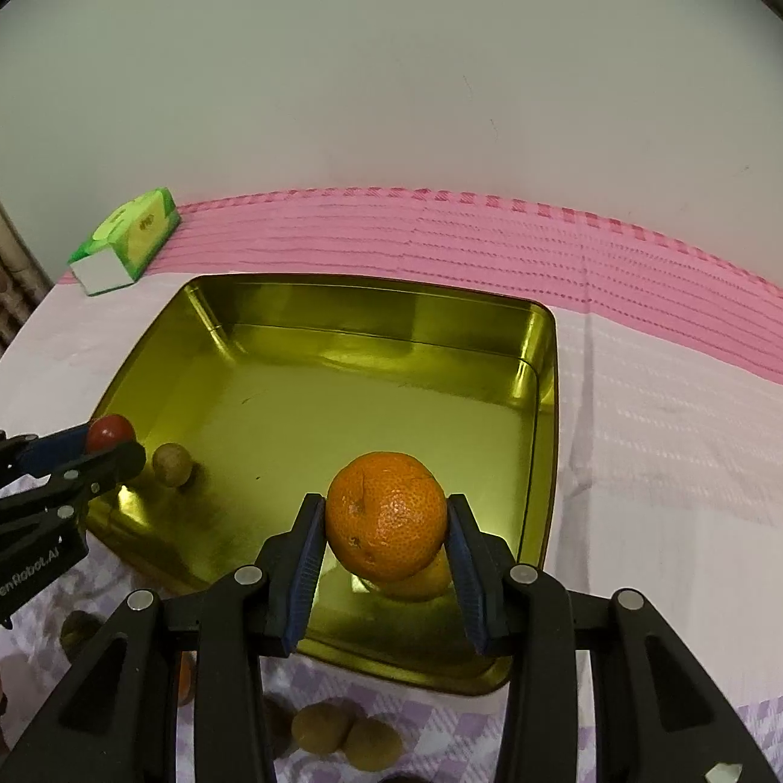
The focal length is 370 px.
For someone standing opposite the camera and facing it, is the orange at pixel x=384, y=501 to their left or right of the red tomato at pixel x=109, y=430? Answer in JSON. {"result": "left"}
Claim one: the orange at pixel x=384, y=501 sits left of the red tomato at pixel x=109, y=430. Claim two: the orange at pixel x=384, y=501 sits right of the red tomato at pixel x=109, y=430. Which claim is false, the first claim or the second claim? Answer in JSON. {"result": "the first claim"}
